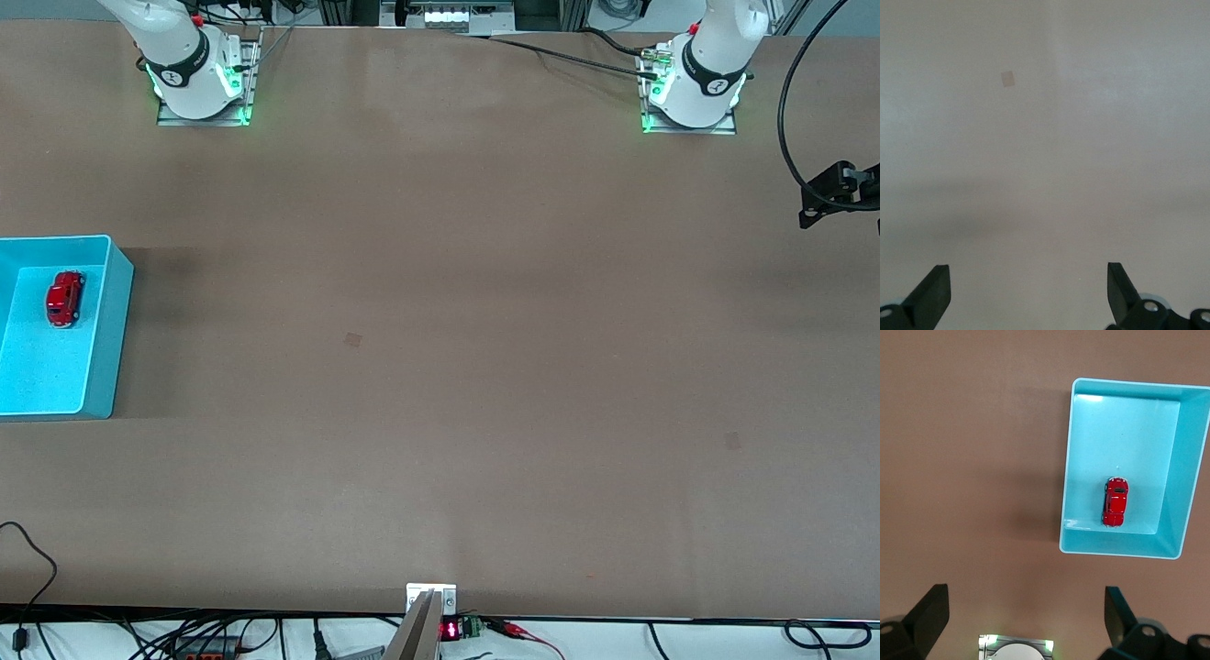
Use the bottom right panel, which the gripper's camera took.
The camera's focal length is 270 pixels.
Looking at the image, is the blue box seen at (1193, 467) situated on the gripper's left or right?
right

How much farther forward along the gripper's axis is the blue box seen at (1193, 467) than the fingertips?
about 0.333 m

